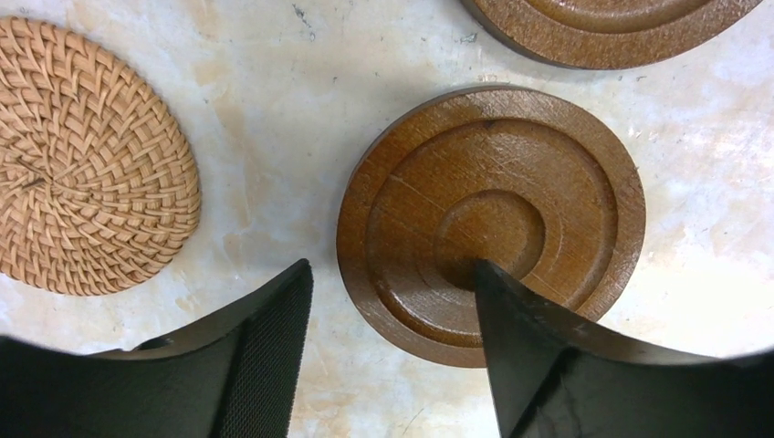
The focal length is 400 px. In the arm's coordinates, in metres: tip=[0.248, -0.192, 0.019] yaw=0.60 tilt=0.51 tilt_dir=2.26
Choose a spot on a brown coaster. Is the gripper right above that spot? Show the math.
Brown coaster: pixel (496, 178)
Going straight down, the gripper lands at: (393, 270)
Error right in the picture ≈ 0.034 m
Error up in the picture ≈ 0.036 m
Picture right, in the arm's axes = (cos(yaw), sin(yaw)) = (cos(0.60), sin(0.60)) = (0.825, 0.565)
Picture up, in the arm's axes = (-sin(yaw), cos(yaw)) = (-0.565, 0.825)
Move = error right × picture right + error up × picture up = 0.034 × (0.825, 0.565) + 0.036 × (-0.565, 0.825) = (0.008, 0.049) m
New position = tip + move = (0.248, -0.192) + (0.008, 0.049) = (0.256, -0.143) m
Distance to move = √(0.008² + 0.049²) = 0.050 m
Lined up (within 0.02 m)? 0.050 ≥ 0.02, so no
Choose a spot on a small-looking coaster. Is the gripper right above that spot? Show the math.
Small-looking coaster: pixel (100, 180)
Going straight down, the gripper lands at: (393, 270)
Error right in the picture ≈ -0.102 m
Error up in the picture ≈ 0.035 m
Picture right, in the arm's axes = (cos(yaw), sin(yaw)) = (cos(0.60), sin(0.60)) = (0.825, 0.565)
Picture up, in the arm's axes = (-sin(yaw), cos(yaw)) = (-0.565, 0.825)
Move = error right × picture right + error up × picture up = -0.102 × (0.825, 0.565) + 0.035 × (-0.565, 0.825) = (-0.104, -0.029) m
New position = tip + move = (0.248, -0.192) + (-0.104, -0.029) = (0.144, -0.221) m
Distance to move = √((-0.104)² + (-0.029)²) = 0.108 m
Lined up (within 0.02 m)? 0.108 ≥ 0.02, so no
